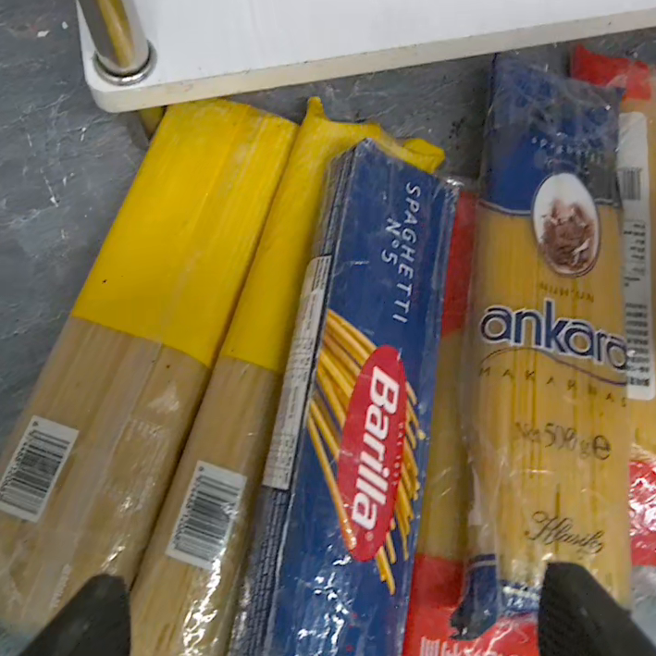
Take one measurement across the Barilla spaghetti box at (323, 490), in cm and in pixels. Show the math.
Real size: about 7.2 cm
Endpoints: (262, 480), (419, 508)
Apparent size = sqrt((419 - 262)^2 + (508 - 480)^2) = 159 px
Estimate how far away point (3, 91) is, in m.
0.376
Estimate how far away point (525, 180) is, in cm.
32.1
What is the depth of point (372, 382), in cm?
27.3
